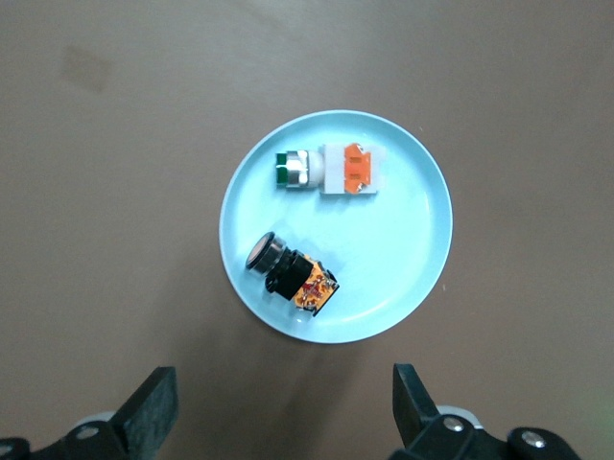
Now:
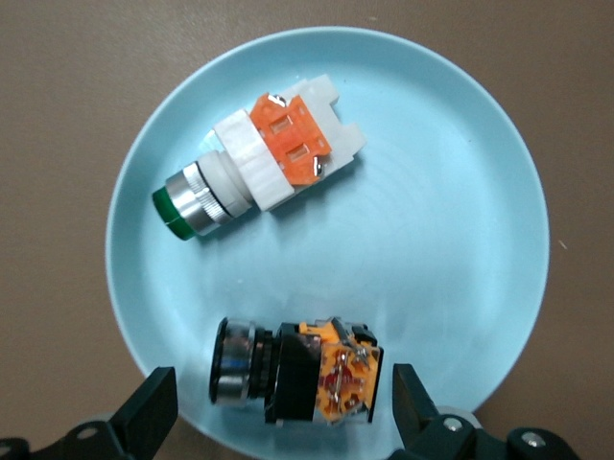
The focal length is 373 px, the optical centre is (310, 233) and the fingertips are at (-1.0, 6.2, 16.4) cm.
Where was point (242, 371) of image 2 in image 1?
[272, 261]
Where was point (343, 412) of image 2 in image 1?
[304, 305]
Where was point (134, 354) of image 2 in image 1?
[221, 225]
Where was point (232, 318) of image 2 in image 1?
[275, 234]
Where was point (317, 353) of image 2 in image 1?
[309, 271]
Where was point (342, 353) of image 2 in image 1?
[320, 277]
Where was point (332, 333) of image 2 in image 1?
[317, 267]
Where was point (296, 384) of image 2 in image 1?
[292, 281]
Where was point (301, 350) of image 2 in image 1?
[302, 266]
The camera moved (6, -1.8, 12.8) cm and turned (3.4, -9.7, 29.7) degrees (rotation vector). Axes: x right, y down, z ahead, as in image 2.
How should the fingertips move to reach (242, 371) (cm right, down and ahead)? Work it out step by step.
In image 1: (272, 261)
Lens distortion: small
Without the rotation = (272, 261) rotated by (-3.4, 9.7, -29.7) degrees = (357, 282)
Parallax in x = 357 - 242 = 115 px
Pixels from centre = 357 - 310 = 47 px
Depth = (focal length * move right - pixels from centre * move ahead) / parallax = (373 * 6 - 47 * 12.8) / 115 = (2238 - 601.6) / 115 = 1636.4 / 115 = 14.2 cm
Right of the camera = (x - centre x) * depth / focal length = (242 - 310) * 14.2 / 373 = -2.6 cm
Down from the camera = (y - centre y) * depth / focal length = (371 - 233) * 14.2 / 373 = 5.3 cm
From the fingertips = (right, down, depth) - fingertips = (-2.6, 5.3, 14.2) - (-1.0, 6.2, 16.4) = (-1.6, -0.9, -2.2) cm
Is that point where the fingertips would close? maybe
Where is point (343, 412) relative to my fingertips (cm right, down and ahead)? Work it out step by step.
In image 1: (304, 305)
Lens distortion: small
Without the rotation = (304, 305) rotated by (-3.4, 9.7, -29.7) degrees = (409, 306)
Parallax in y = 306 - 412 = -106 px
Pixels from centre = 306 - 233 = 73 px
Depth = (focal length * move down - pixels from centre * move ahead) / parallax = (373 * (-1.8) - 73 * 12.8) / (-106) = (-671.4 - 934.4) / (-106) = -1605.8 / (-106) = 15.1 cm
Right of the camera = (x - centre x) * depth / focal length = (343 - 310) * 15.1 / 373 = 1.3 cm
Down from the camera = (y - centre y) * depth / focal length = (412 - 233) * 15.1 / 373 = 7.2 cm
From the fingertips = (right, down, depth) - fingertips = (1.3, 7.2, 15.1) - (-1.0, 6.2, 16.4) = (2.3, 1.0, -1.3) cm
Is that point where the fingertips would close? maybe
